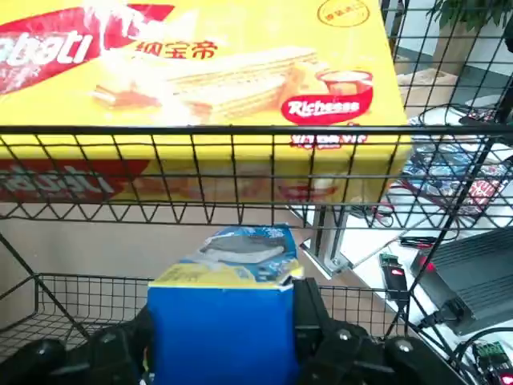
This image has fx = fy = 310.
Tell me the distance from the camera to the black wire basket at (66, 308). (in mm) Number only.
477

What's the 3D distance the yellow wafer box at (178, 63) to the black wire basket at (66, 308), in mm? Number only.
497

